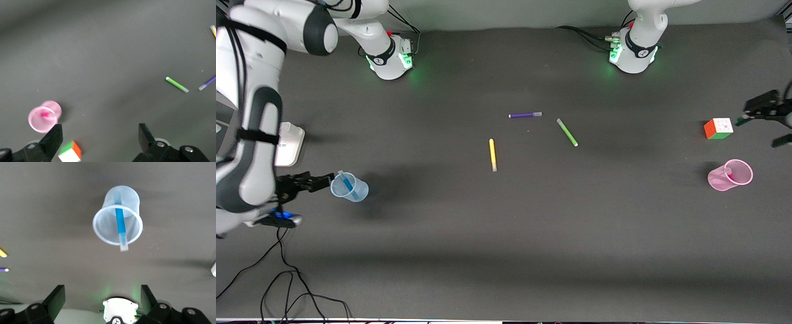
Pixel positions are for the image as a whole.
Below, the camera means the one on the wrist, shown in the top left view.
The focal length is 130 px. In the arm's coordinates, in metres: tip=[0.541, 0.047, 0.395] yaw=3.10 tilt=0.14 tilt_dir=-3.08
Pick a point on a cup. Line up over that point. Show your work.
Cup: at (37, 122)
Going straight down, the gripper lands at: (93, 90)
Error right in the picture ≈ -0.208 m
Error up in the picture ≈ -0.099 m
Picture right, in the arm's axes = (cos(yaw), sin(yaw)) = (cos(3.10), sin(3.10)) = (-0.999, 0.042)
Picture up, in the arm's axes = (-sin(yaw), cos(yaw)) = (-0.042, -0.999)
Move = error right · picture right + error up · picture up = -0.208 · (-0.999, 0.042) + (-0.099) · (-0.042, -0.999) = (0.212, 0.090) m
New position = tip + move = (0.541, 0.047) + (0.212, 0.090) = (0.753, 0.137) m
Distance to move = √(0.212² + 0.090²) = 0.230 m
Lined up already (within 0.02 m)? 0.230 ≥ 0.02, so no
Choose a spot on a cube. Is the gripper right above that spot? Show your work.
Cube: at (70, 153)
Going straight down, the gripper lands at: (93, 90)
Error right in the picture ≈ -0.098 m
Error up in the picture ≈ -0.237 m
Picture right, in the arm's axes = (cos(yaw), sin(yaw)) = (cos(3.10), sin(3.10)) = (-0.999, 0.042)
Picture up, in the arm's axes = (-sin(yaw), cos(yaw)) = (-0.042, -0.999)
Move = error right · picture right + error up · picture up = -0.098 · (-0.999, 0.042) + (-0.237) · (-0.042, -0.999) = (0.108, 0.233) m
New position = tip + move = (0.541, 0.047) + (0.108, 0.233) = (0.649, 0.280) m
Distance to move = √(0.108² + 0.233²) = 0.257 m
Lined up (within 0.02 m)? 0.257 ≥ 0.02, so no
